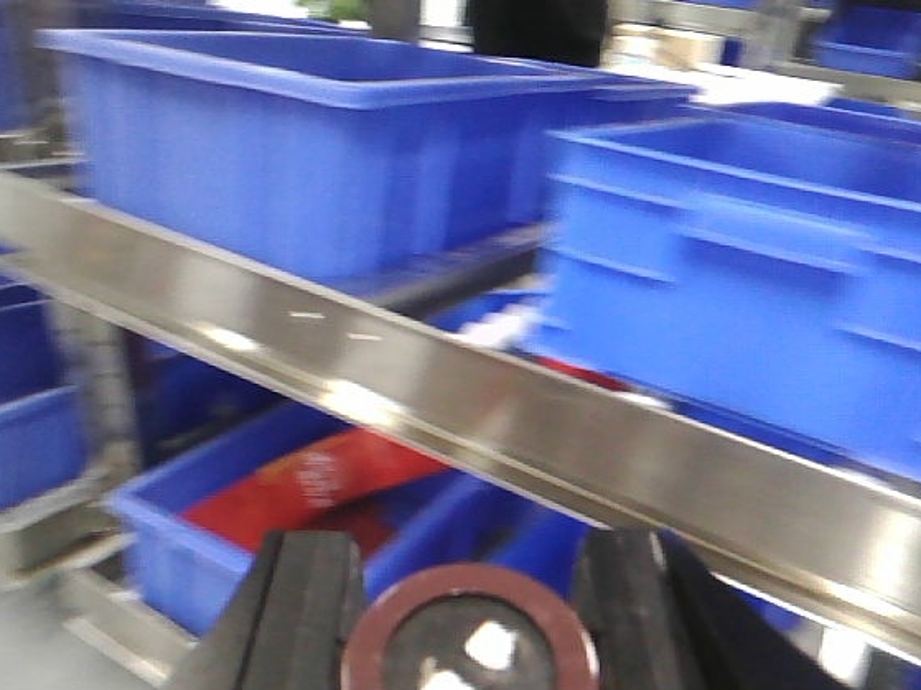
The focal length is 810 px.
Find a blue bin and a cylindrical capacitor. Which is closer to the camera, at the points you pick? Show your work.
Blue bin: pixel (172, 552), depth ≈ 102.7 cm
Cylindrical capacitor: pixel (472, 674), depth ≈ 9.3 cm
Depths: 9.3 < 102.7
Closer: cylindrical capacitor
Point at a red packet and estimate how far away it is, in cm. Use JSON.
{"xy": [327, 486], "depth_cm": 114.1}
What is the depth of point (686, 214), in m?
0.519
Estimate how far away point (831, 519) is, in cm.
48.4
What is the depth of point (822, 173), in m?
0.854
